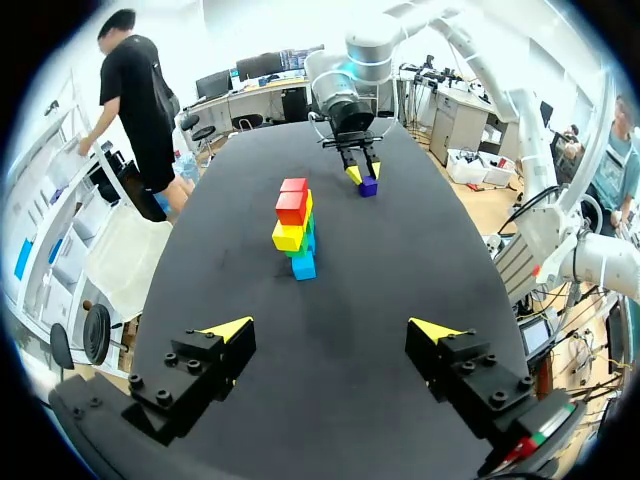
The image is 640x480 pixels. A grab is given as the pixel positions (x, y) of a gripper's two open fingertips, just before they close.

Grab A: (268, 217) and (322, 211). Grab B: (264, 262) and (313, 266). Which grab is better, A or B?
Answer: A

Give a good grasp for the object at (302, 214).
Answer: [[274, 217], [314, 214]]

